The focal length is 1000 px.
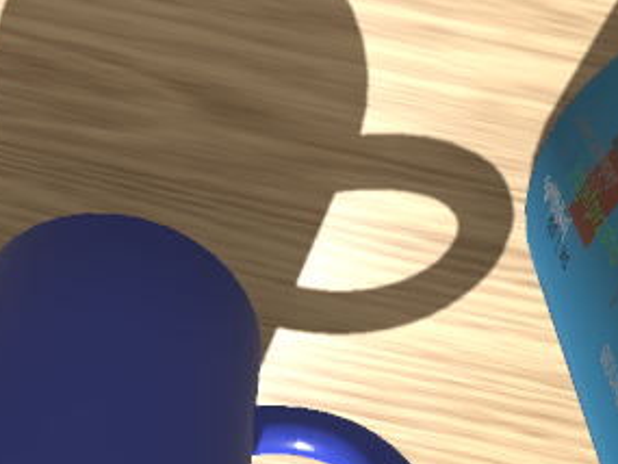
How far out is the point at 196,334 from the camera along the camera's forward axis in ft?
0.600

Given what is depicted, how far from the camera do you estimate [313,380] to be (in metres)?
0.225

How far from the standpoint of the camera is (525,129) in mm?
195

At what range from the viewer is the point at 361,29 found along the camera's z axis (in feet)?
0.611

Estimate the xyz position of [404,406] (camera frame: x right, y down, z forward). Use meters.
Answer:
(0.021, 0.040, 0.228)

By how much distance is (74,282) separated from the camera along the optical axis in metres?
0.181

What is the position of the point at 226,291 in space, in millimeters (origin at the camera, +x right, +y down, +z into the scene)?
(-17, 12, 204)

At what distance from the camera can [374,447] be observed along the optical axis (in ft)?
0.630

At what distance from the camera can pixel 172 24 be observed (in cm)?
18.6

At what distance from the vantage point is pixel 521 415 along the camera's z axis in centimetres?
22.9

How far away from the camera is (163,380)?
0.166 meters

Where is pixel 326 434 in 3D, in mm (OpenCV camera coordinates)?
(3, 40, 196)
